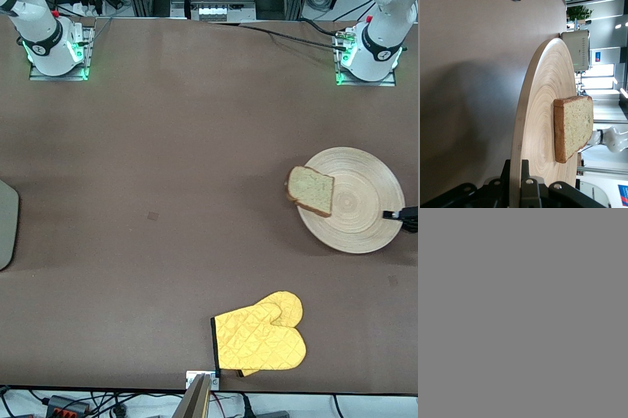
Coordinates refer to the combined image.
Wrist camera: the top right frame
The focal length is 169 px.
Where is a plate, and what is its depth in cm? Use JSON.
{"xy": [535, 130], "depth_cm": 23.2}
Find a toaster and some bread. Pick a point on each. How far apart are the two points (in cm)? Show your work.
Toaster: pixel (577, 50), depth ≈ 99.7 cm
Bread: pixel (574, 125), depth ≈ 32.8 cm
Offset in the image plane ≈ 42.5 cm
Depth offset = 99.7 − 32.8 = 66.9 cm
Distance = √(offset in the image plane² + depth offset²) = √(42.5² + 66.9²) = 79.3 cm
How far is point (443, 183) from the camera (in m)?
0.163
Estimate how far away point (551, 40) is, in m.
0.205
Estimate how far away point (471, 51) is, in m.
0.206
